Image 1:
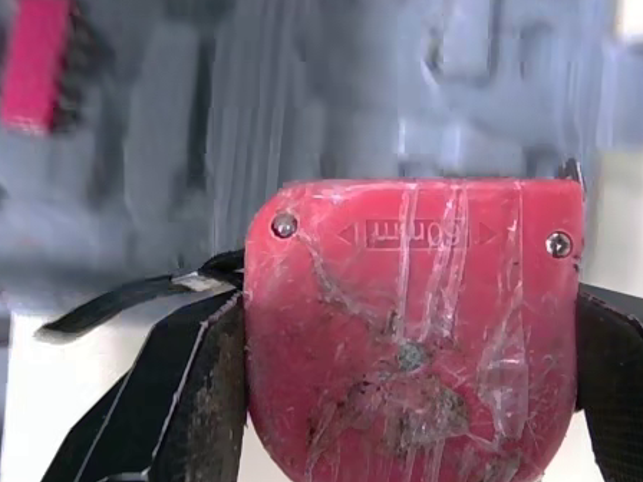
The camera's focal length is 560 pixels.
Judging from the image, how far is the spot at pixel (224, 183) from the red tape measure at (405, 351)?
about 12.9 cm
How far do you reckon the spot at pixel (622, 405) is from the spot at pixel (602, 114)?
about 16.2 cm
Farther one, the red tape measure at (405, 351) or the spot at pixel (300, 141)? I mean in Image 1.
the spot at pixel (300, 141)
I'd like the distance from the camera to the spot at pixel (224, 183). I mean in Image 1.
about 20.0 cm
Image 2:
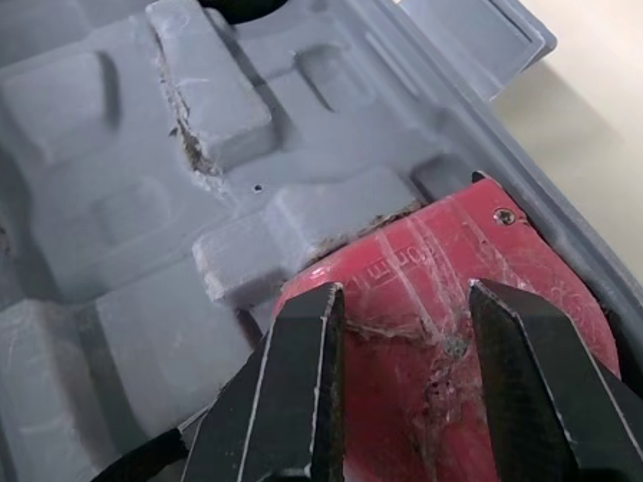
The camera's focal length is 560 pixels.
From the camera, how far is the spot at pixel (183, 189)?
about 13.4 cm
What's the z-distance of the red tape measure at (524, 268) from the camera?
about 10.7 cm
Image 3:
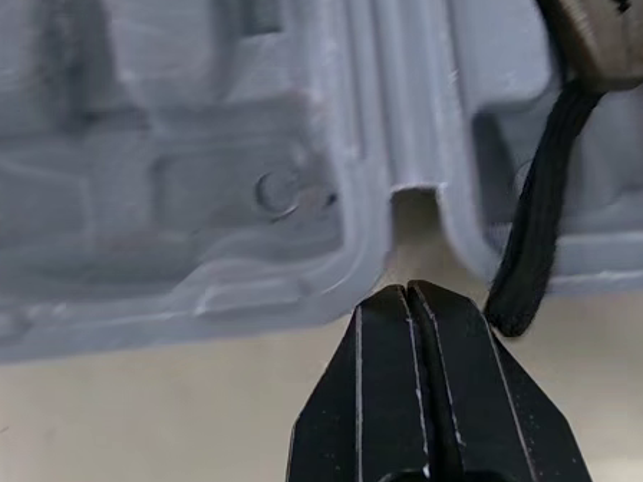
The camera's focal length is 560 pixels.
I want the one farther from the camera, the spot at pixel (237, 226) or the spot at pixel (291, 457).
the spot at pixel (237, 226)
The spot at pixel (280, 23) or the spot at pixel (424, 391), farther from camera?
the spot at pixel (280, 23)
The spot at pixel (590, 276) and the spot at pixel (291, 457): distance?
about 5.6 cm
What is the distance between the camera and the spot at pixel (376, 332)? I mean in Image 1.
about 8.7 cm
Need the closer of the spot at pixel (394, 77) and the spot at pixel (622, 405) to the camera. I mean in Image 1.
the spot at pixel (622, 405)
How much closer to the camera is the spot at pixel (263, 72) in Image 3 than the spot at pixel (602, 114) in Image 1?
10.1 cm
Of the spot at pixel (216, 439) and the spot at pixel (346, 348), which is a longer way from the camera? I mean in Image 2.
the spot at pixel (346, 348)
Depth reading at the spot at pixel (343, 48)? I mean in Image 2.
about 15.2 cm
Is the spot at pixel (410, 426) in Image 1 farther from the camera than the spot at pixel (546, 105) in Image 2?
no
